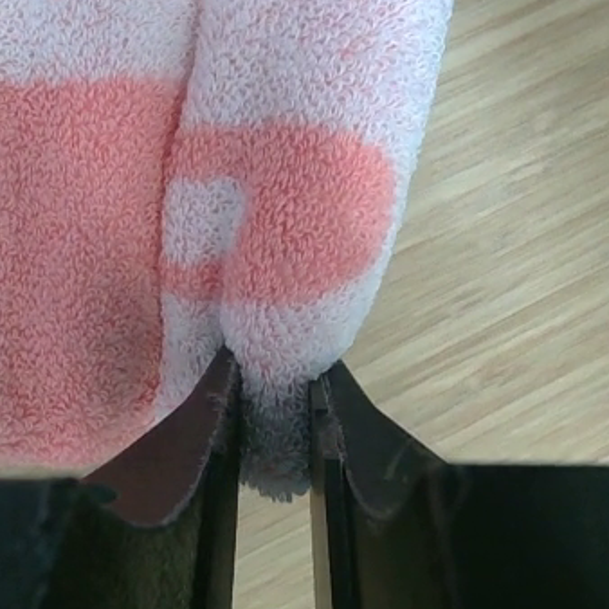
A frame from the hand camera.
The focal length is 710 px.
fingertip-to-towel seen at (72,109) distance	6.7 cm.
